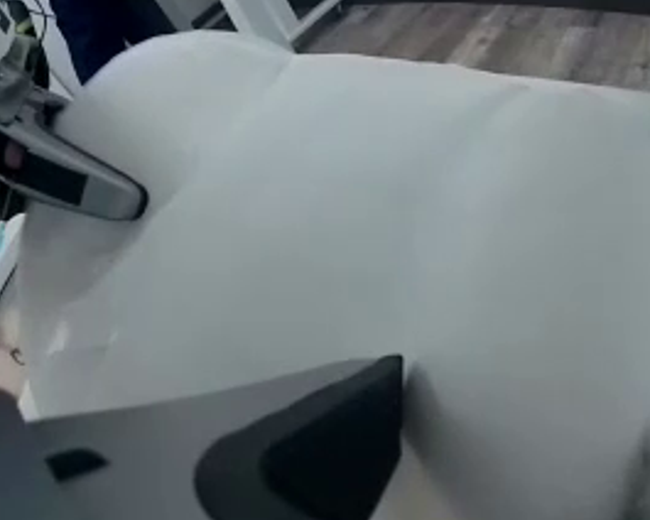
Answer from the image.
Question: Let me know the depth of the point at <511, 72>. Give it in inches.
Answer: 30.5

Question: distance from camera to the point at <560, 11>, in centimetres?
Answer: 79.1

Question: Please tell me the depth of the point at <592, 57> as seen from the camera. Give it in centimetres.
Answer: 65.4

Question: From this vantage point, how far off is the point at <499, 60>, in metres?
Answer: 0.819

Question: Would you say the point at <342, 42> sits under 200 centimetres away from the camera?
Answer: yes

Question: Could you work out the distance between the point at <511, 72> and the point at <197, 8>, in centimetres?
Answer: 204.8

